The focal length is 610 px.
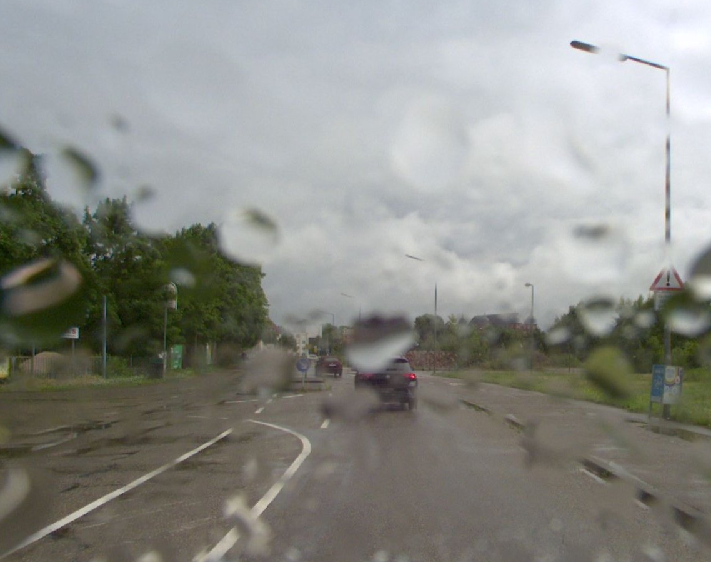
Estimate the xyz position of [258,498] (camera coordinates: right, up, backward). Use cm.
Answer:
(-107, -242, -668)

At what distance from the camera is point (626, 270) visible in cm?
1417

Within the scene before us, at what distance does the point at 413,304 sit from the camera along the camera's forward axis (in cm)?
4334

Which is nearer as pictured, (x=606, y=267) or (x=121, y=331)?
(x=606, y=267)

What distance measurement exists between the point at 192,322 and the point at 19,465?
3235cm

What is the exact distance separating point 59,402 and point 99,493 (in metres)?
16.3

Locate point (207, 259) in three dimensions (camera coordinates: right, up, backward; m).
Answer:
(-13.00, 1.64, -56.18)

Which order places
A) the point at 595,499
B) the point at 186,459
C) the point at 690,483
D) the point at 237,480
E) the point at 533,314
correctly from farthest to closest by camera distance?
the point at 533,314 > the point at 186,459 > the point at 237,480 > the point at 690,483 > the point at 595,499

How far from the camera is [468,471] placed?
25.6ft

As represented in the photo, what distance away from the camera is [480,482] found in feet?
23.3

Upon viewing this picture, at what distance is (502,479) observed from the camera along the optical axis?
7.10 metres

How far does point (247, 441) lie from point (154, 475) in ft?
10.3

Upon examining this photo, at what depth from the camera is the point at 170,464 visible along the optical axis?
8995 millimetres

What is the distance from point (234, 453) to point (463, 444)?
12.8 ft

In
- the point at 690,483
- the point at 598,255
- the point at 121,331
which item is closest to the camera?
the point at 690,483

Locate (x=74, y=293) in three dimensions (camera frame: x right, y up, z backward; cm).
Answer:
(-1451, -80, -3302)

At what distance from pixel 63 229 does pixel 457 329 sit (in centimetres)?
4913

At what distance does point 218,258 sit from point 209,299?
14.2 meters

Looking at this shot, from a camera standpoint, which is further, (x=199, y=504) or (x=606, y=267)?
(x=606, y=267)

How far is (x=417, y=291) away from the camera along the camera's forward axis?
43490 millimetres

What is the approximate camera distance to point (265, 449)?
33.2ft

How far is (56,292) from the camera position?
28468 mm

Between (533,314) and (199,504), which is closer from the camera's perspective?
(199,504)
